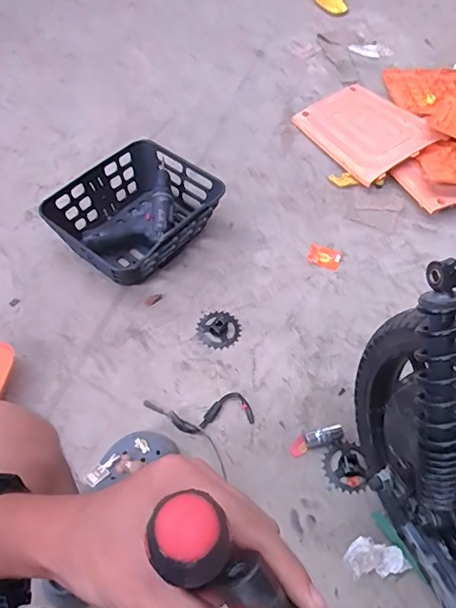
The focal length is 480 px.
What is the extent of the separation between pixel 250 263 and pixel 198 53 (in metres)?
0.874

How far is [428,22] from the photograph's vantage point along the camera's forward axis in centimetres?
189.6

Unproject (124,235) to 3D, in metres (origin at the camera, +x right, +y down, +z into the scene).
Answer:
(-0.224, -0.145, 1.044)

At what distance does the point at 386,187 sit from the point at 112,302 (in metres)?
0.761

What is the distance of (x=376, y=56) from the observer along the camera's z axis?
1.663m

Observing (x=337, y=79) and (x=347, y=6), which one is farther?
(x=347, y=6)

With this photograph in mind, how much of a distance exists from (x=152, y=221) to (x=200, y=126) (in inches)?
16.99

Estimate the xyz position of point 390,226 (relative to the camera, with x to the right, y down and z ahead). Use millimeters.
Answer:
(392, -187, 1188)

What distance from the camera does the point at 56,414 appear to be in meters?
0.836

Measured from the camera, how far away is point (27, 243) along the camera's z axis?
3.556 feet

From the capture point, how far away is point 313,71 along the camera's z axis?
5.214 ft

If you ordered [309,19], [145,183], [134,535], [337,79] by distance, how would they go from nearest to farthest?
1. [134,535]
2. [145,183]
3. [337,79]
4. [309,19]

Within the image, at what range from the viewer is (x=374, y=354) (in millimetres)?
708

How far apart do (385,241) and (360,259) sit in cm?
8.6

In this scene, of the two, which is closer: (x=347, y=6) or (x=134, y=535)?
(x=134, y=535)

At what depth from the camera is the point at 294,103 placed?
1478 millimetres

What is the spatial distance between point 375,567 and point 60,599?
0.472m

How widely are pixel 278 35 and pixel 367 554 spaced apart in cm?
165.6

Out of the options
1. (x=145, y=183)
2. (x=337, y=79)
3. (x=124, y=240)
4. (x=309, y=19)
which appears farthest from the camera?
(x=309, y=19)

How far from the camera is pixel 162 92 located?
1417 millimetres

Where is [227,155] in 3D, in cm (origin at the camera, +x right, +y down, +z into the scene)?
(-0.3, -38.9, 129.1)

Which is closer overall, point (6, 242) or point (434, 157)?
point (6, 242)

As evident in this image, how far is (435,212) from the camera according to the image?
3.947 feet
